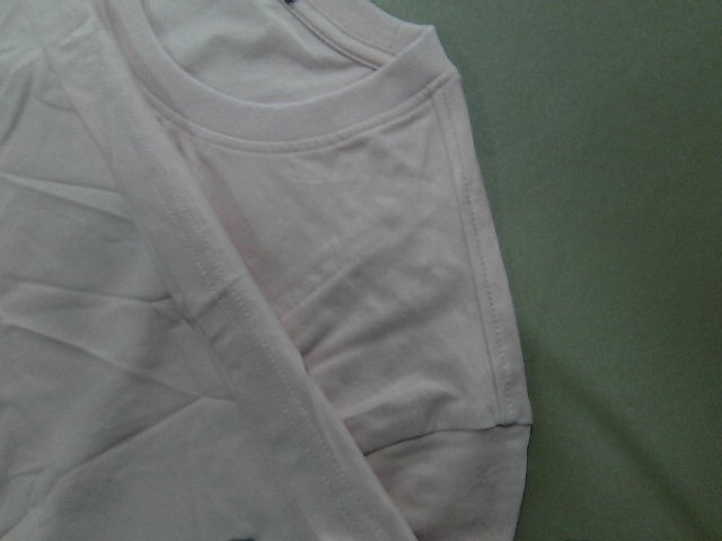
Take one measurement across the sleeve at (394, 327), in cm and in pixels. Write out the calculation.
True span ≈ 8.0 cm
Edge pixels: (299, 350), (511, 300)
Apparent span = sqrt((511 - 299)^2 + (350 - 300)^2) = 218 px
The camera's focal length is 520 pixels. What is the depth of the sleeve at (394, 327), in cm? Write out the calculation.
Depth = focal length * true span / apparent span = 520 * 8.0 / 218 = 19.1 cm
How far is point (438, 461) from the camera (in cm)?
18.4
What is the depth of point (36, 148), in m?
0.218
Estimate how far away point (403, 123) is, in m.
0.203
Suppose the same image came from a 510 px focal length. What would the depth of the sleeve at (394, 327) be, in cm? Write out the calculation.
Depth = focal length * true span / apparent span = 510 * 8.0 / 218 = 18.7 cm
